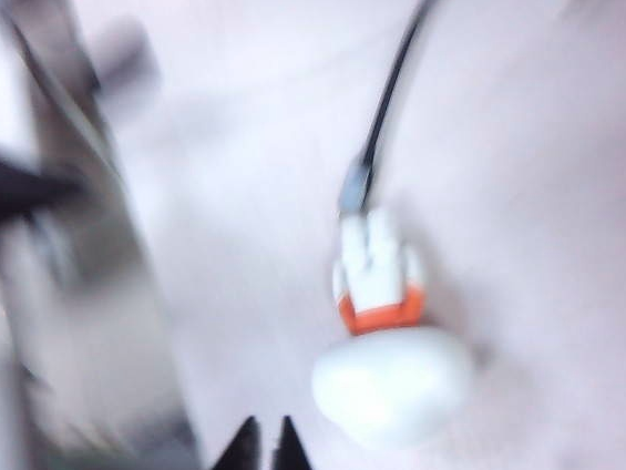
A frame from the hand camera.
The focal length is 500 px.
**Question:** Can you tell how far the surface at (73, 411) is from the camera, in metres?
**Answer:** Approximately 0.257 m.

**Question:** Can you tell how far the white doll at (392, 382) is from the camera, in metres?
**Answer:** Approximately 0.174 m.

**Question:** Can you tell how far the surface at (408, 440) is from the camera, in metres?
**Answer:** Approximately 0.176 m.

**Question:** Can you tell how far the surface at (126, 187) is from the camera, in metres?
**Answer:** Approximately 0.283 m.

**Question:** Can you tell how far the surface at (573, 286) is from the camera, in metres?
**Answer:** Approximately 0.184 m.

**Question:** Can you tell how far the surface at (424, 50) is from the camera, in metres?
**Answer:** Approximately 0.235 m.

